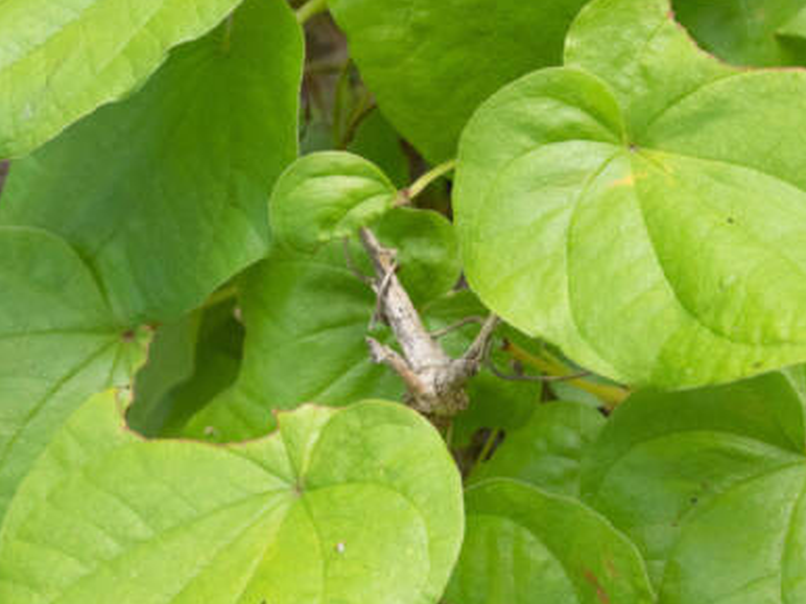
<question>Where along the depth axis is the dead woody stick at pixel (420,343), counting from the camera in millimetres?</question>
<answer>roughly 329 millimetres</answer>
